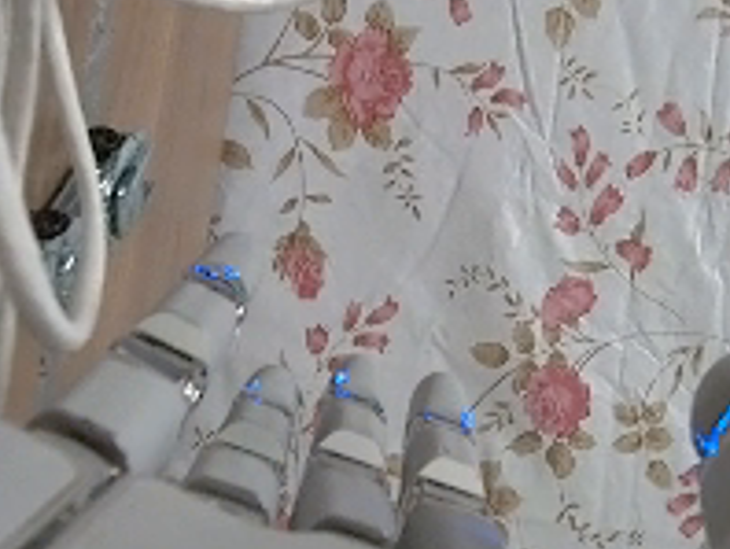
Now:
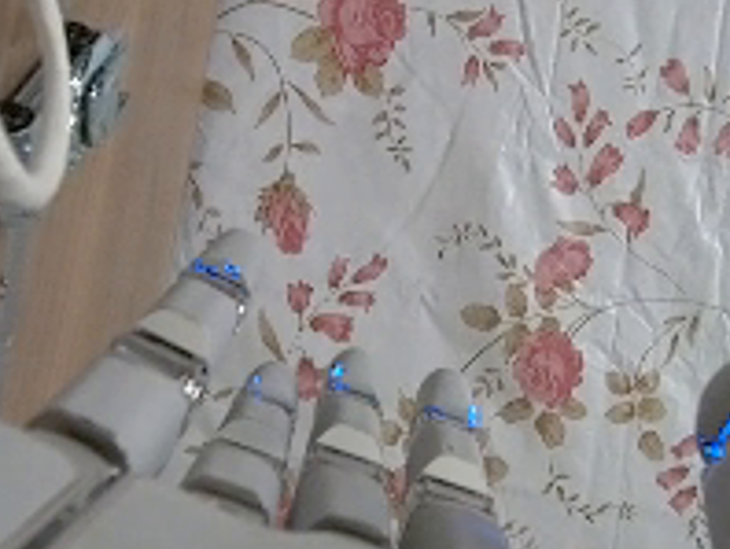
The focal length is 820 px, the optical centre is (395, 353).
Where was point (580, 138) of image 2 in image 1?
[582, 180]
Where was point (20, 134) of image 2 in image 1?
[59, 243]
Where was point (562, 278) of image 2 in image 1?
[568, 314]
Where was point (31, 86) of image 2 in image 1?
[65, 193]
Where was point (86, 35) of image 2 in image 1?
[113, 138]
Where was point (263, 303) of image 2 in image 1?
[277, 338]
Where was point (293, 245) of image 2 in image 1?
[308, 290]
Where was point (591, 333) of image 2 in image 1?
[598, 366]
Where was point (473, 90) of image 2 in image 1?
[478, 139]
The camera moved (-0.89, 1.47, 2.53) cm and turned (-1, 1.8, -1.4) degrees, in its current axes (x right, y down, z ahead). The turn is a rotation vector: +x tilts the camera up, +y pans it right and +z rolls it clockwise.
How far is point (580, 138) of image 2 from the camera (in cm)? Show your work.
Same point in image 1: (582, 180)
Lens distortion: small, but non-square pixels can throw off triangulation
Depth ≈ 54.5 cm
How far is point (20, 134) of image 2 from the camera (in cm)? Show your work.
Same point in image 1: (59, 243)
Lens distortion: small, but non-square pixels can throw off triangulation
Depth ≈ 21.4 cm
